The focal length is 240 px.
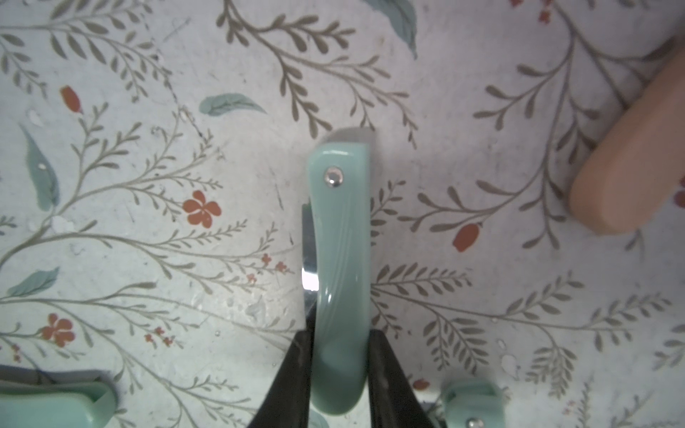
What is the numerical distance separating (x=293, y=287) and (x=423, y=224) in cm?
5.7

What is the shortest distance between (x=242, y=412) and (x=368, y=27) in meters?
0.16

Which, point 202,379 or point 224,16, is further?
point 202,379

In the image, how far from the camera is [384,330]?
98mm

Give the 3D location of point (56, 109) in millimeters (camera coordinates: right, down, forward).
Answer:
(-111, -37, 94)

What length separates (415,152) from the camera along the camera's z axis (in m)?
0.09

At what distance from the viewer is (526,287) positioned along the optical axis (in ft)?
0.30

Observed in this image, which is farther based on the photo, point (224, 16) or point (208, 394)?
point (208, 394)

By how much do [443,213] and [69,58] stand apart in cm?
15.2

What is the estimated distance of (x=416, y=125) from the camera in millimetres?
86

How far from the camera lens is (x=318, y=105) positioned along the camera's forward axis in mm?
88

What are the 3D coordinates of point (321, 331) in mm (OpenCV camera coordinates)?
(-7, 42, 89)

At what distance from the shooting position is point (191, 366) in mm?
107

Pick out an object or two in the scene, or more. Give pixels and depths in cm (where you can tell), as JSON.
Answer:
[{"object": "mint knife", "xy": [338, 278], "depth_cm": 8.6}, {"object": "pink knife", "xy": [629, 159]}]

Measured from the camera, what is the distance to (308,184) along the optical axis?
9.2 cm

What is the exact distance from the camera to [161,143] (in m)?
0.09
